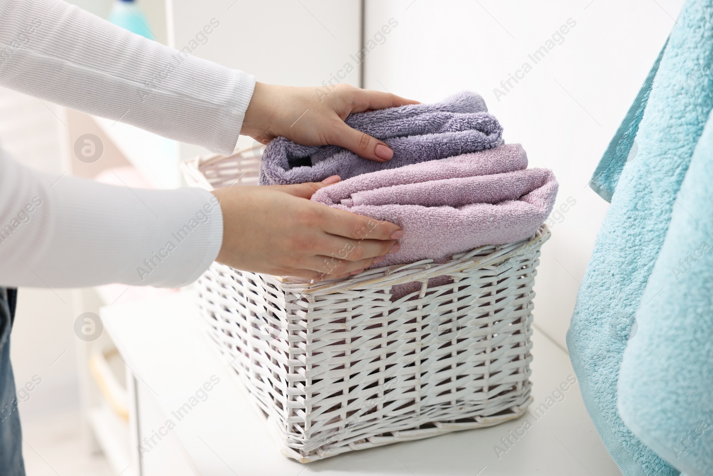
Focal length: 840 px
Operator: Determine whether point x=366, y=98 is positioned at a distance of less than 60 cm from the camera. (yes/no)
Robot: no
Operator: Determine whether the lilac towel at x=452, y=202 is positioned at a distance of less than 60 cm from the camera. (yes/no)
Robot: no
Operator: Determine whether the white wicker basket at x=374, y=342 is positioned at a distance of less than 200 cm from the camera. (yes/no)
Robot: yes
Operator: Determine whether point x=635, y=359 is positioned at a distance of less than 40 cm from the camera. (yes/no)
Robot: no
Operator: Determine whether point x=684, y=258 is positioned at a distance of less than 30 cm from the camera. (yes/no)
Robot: no
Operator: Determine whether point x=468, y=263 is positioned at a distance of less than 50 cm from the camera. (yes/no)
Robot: no
